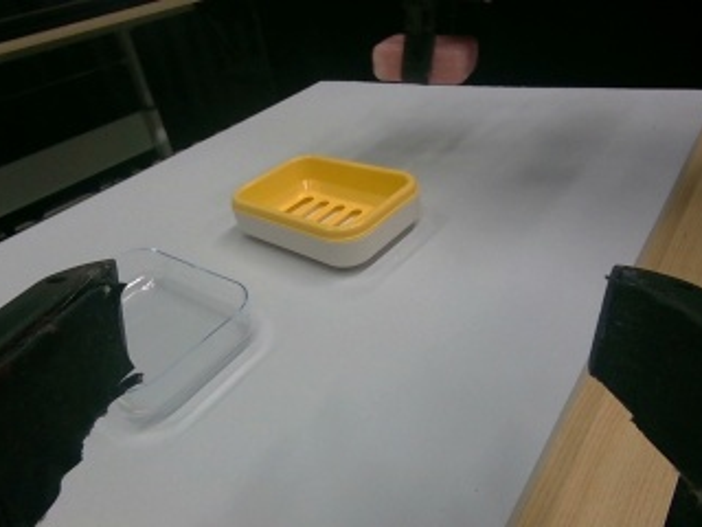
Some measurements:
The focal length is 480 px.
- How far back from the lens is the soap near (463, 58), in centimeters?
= 38.3
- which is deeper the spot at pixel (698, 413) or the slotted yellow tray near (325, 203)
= slotted yellow tray near (325, 203)
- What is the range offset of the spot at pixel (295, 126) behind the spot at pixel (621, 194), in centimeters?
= 23.8
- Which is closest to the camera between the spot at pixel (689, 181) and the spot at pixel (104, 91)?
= spot at pixel (689, 181)
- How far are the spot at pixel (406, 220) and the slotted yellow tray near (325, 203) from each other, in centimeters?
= 8.1
